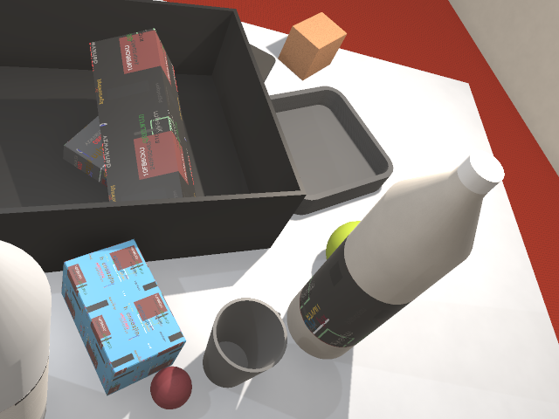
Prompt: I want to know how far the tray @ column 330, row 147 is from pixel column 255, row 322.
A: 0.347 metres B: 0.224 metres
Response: A

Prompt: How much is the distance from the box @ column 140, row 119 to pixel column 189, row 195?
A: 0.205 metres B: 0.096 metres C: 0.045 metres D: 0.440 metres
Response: B

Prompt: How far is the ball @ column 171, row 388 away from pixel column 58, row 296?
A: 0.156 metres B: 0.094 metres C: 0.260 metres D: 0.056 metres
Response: A

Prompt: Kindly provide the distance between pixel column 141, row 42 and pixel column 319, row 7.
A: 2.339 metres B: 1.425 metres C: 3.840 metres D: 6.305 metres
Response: A

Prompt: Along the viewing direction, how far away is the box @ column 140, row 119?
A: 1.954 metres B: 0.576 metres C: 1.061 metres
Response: B

